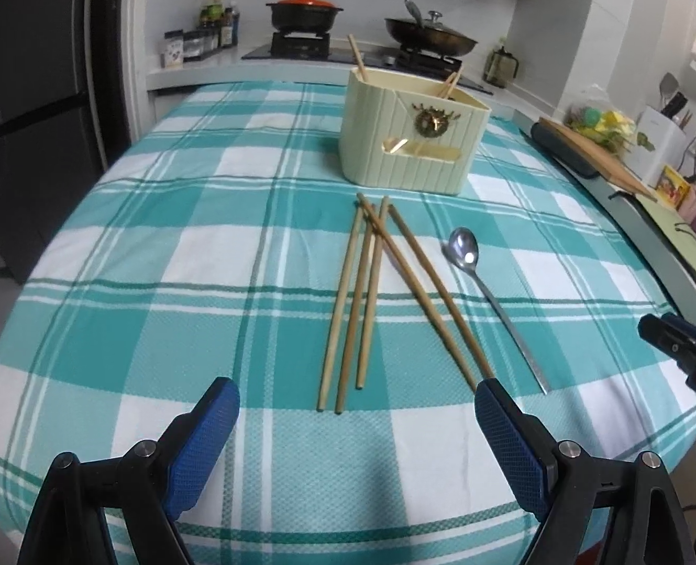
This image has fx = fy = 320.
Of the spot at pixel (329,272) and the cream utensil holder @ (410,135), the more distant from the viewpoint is the cream utensil holder @ (410,135).
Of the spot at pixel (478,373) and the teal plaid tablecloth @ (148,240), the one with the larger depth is the teal plaid tablecloth @ (148,240).
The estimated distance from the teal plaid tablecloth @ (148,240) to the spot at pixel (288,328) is 169mm.
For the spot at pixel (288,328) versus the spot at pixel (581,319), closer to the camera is the spot at pixel (288,328).
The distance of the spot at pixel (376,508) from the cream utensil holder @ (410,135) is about 342mm.
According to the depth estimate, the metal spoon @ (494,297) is 273mm from the camera.
